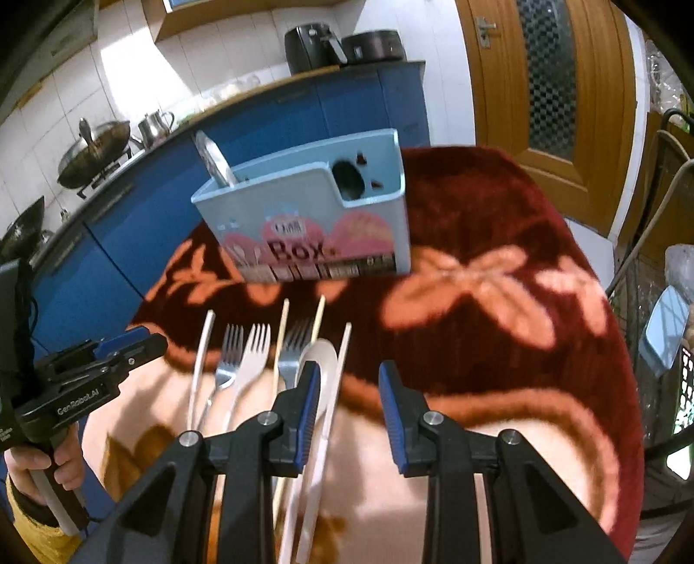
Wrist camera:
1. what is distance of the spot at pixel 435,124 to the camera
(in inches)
Roughly 48.4 in
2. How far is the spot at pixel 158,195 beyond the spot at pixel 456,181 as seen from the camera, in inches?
Roughly 9.1 in
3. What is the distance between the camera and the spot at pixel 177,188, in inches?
Roughly 22.6 in
